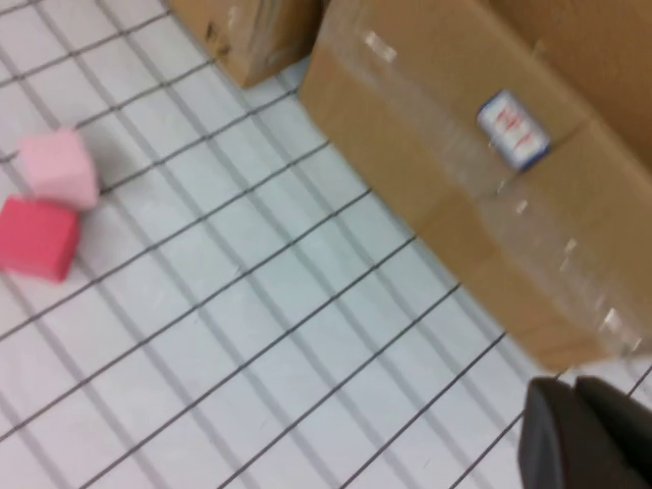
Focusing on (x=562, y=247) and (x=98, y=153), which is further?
(x=98, y=153)

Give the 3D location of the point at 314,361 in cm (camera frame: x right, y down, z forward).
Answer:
(-0.6, 6.7, 40.2)

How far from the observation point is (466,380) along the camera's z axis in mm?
432

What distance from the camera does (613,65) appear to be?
424 millimetres

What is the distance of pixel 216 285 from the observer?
39.8cm

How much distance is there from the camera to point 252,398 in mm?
381

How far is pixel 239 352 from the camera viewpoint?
389mm

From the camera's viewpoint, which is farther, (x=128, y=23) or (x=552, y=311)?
(x=128, y=23)

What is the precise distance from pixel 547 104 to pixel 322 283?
192mm

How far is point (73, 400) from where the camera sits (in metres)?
0.350

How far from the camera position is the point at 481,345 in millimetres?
445

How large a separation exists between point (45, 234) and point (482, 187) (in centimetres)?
24.6

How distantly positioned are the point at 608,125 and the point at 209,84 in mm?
292

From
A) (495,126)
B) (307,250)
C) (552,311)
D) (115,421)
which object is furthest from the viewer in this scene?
(307,250)

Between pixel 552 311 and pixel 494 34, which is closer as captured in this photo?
pixel 494 34

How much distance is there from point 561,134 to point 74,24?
0.333m

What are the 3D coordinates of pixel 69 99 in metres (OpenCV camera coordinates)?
(-0.167, -0.105, 0.412)

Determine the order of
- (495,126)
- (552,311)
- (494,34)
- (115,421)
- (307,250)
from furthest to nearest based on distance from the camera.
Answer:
(307,250) → (552,311) → (115,421) → (495,126) → (494,34)

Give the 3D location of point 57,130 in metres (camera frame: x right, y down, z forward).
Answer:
(-0.171, -0.082, 0.401)

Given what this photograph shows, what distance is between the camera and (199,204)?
0.414 m

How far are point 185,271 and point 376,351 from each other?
13.7 cm

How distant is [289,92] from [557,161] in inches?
9.03

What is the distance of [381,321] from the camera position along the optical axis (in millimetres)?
427
